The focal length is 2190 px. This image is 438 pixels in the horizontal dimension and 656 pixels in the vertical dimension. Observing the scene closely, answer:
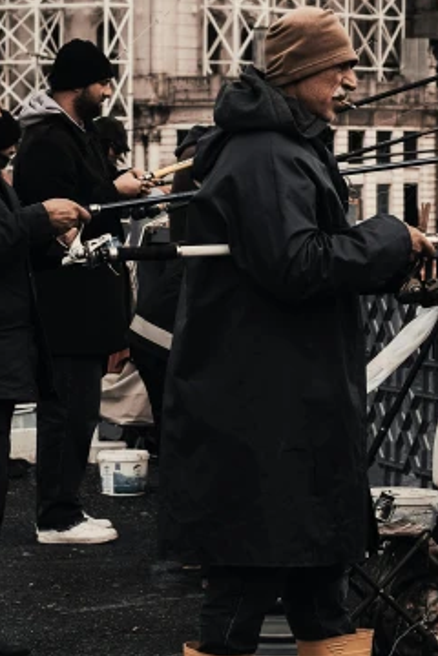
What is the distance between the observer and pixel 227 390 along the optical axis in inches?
197

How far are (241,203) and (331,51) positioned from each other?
45cm

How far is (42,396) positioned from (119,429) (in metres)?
5.72

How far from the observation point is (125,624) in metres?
7.02

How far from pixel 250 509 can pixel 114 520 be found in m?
4.43

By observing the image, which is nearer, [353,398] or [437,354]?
[353,398]

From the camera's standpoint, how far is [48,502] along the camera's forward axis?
342 inches

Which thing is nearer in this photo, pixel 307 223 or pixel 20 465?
pixel 307 223

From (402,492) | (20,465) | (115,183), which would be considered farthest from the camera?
(20,465)

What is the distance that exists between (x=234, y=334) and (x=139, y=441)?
21.1 feet

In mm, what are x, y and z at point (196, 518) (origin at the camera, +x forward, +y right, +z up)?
(5019, -52, -434)

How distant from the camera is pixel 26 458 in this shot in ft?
37.1

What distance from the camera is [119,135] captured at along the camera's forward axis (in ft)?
32.5

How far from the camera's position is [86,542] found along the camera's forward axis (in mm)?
8614

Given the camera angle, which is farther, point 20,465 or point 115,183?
point 20,465

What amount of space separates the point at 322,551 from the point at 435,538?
1807 mm

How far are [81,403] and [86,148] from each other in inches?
38.8

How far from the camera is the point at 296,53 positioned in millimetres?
5085

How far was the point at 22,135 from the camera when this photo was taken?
8.37 m

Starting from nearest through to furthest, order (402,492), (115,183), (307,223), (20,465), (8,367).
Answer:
(307,223) < (8,367) < (402,492) < (115,183) < (20,465)

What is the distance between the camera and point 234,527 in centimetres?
497

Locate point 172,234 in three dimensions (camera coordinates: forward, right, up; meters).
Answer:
(8.20, -0.17, 0.35)

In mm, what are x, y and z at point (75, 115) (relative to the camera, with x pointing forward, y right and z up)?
(8527, -556, 826)
